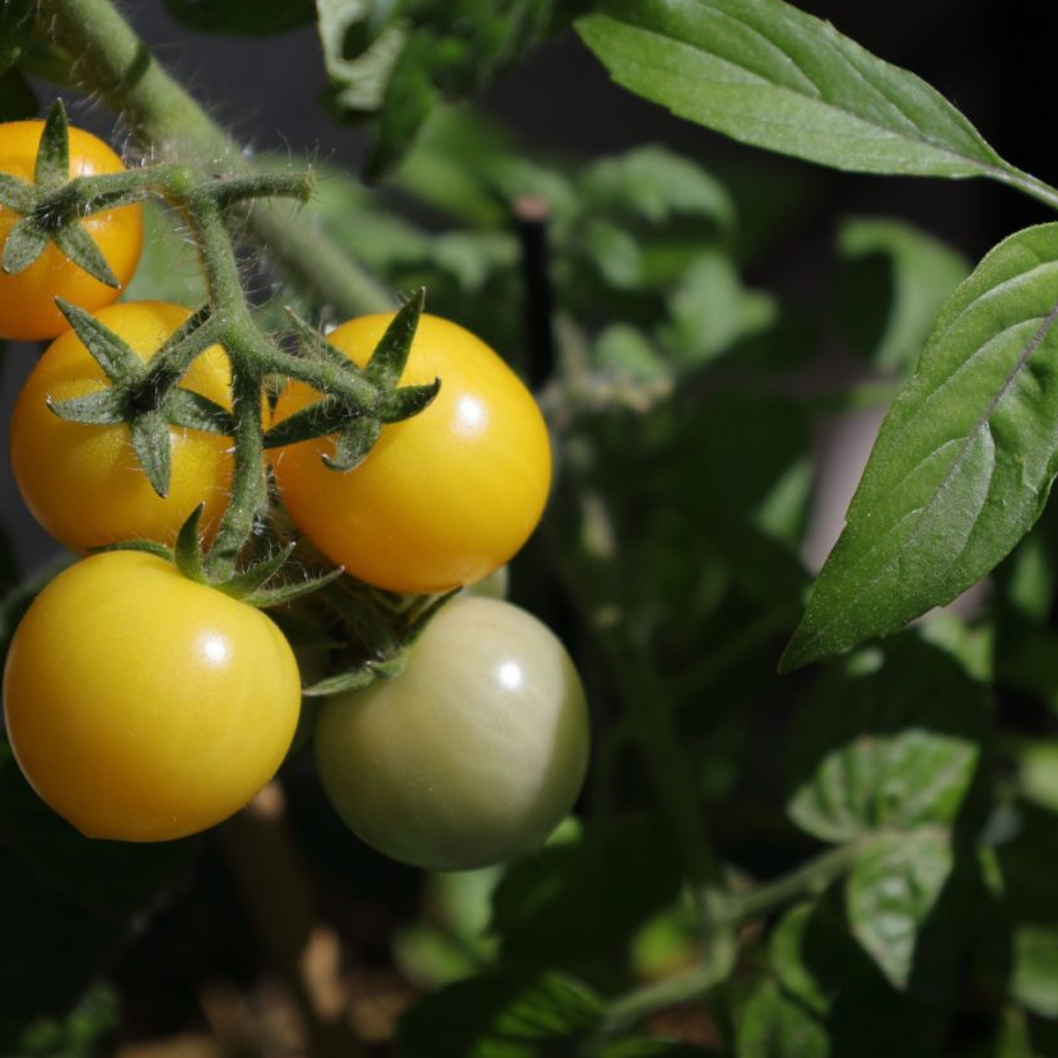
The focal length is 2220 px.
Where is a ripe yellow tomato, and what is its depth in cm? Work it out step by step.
Pixel: (427, 469)
Opposite edges: (335, 563), (516, 374)
Apparent span = √((516 − 335)² + (563 − 374)²) = 262 px
Physical span ≈ 2.5 cm
Depth = focal length × physical span ÷ apparent span = 2220 × 2.5 ÷ 262 = 21.2 cm
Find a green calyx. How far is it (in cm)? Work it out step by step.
Pixel: (236, 581)
Opposite edges: (103, 546), (325, 586)
Apparent span = √((325 − 103)² + (586 − 546)²) = 226 px
Physical span ≈ 2.1 cm
Depth = focal length × physical span ÷ apparent span = 2220 × 2.1 ÷ 226 = 20.6 cm
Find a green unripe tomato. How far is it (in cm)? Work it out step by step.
Pixel: (460, 742)
Opposite edges: (358, 834), (563, 651)
Apparent span = √((563 − 358)² + (834 − 651)²) = 275 px
Physical span ≈ 2.8 cm
Depth = focal length × physical span ÷ apparent span = 2220 × 2.8 ÷ 275 = 22.6 cm
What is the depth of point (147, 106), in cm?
23.0
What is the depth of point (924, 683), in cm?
28.6
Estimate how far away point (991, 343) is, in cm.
21.3
